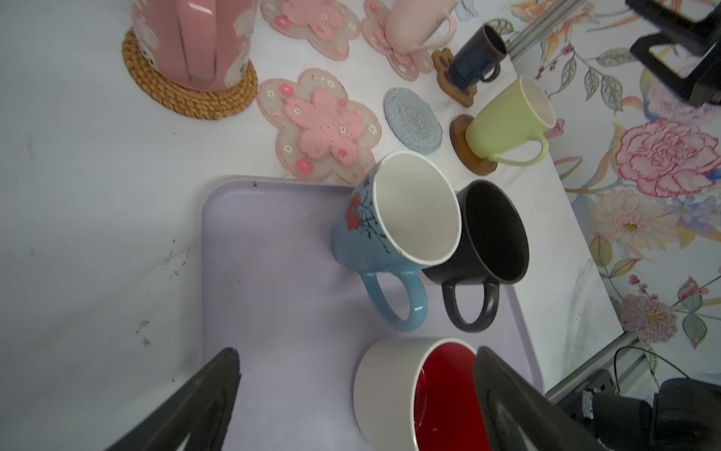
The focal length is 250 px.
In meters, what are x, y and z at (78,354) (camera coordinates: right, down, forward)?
(-0.167, 0.076, 0.152)

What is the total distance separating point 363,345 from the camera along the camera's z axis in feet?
0.777

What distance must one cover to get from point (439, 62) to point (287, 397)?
0.539m

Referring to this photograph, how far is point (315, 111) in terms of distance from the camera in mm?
298

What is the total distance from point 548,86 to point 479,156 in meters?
0.469

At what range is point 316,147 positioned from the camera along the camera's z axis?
282 millimetres

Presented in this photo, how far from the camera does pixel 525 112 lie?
1.136ft

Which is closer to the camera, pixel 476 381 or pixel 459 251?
pixel 476 381

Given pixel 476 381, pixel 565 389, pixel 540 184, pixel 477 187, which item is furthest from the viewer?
pixel 540 184

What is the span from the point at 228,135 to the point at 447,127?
34.8 cm

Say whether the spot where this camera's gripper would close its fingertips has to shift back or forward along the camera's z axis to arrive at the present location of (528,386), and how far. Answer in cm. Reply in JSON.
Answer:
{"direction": "back", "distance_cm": 2.1}

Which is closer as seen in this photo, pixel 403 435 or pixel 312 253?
pixel 403 435

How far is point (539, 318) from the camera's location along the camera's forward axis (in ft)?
1.286

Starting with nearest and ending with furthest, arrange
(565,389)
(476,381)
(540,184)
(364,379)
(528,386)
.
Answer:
(528,386) < (476,381) < (364,379) < (565,389) < (540,184)

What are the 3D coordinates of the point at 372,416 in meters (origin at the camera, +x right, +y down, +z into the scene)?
(0.012, 0.136, 0.186)

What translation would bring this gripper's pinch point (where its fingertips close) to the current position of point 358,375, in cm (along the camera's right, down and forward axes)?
(0.2, 7.4, 12.3)

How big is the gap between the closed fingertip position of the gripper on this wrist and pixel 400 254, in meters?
0.079

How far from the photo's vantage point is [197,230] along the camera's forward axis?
0.663ft

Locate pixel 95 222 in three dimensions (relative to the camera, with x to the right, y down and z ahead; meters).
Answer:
(-0.180, 0.002, 0.174)

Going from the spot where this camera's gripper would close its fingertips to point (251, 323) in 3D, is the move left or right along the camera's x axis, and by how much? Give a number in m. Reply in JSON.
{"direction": "left", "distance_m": 0.082}

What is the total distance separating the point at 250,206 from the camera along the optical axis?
0.225m

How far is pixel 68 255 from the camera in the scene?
0.163 m

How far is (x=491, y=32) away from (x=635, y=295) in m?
0.601

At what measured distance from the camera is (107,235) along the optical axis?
17.5cm

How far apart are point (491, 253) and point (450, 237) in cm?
9.5

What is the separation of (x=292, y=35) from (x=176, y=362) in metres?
0.342

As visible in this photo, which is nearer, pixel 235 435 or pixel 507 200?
pixel 235 435
